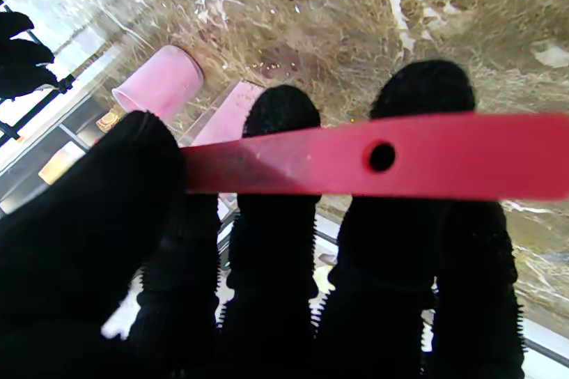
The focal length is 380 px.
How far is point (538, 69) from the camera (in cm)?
17.7
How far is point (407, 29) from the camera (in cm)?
20.4
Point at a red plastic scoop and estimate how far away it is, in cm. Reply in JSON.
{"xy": [466, 156], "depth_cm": 5.9}
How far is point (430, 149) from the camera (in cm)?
6.2
